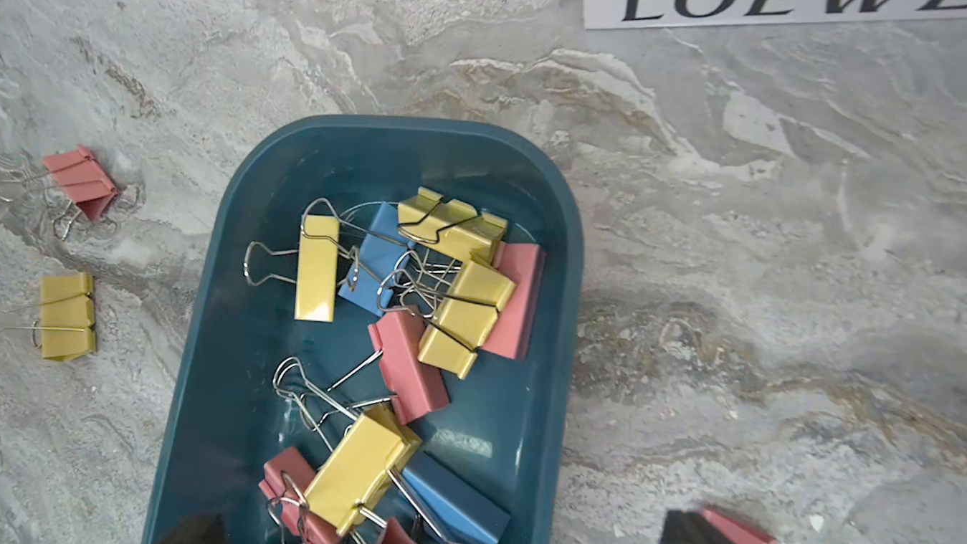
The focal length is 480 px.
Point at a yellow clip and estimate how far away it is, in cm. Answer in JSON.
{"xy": [376, 449], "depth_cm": 22.2}
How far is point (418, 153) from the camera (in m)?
0.225
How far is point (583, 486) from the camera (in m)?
0.222
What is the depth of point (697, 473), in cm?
21.0
